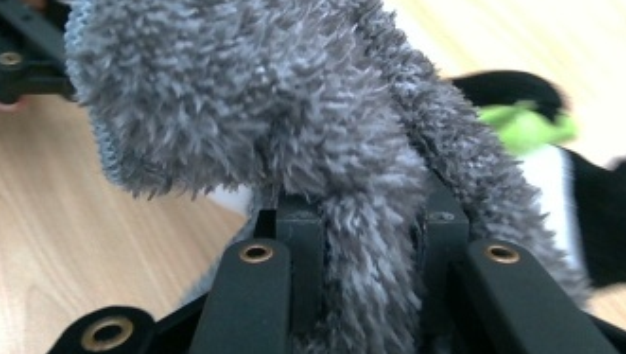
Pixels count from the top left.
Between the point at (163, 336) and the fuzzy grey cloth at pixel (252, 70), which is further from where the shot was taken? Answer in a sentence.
Of the fuzzy grey cloth at pixel (252, 70) and the point at (163, 336), the camera is farther from the fuzzy grey cloth at pixel (252, 70).
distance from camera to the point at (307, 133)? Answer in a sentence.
The point at (307, 133) is at a depth of 8.2 cm.
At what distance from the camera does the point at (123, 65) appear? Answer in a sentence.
The point at (123, 65) appears at a camera distance of 7.9 cm.
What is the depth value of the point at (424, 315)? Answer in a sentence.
Seen from the camera, the point at (424, 315) lies at a depth of 7.8 cm.
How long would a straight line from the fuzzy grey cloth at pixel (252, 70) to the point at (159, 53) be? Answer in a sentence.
Between the fuzzy grey cloth at pixel (252, 70) and the point at (159, 53), the distance is 1.9 cm.
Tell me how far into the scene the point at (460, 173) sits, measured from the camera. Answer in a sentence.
Along the camera's viewing axis, the point at (460, 173) is 9.0 cm out.
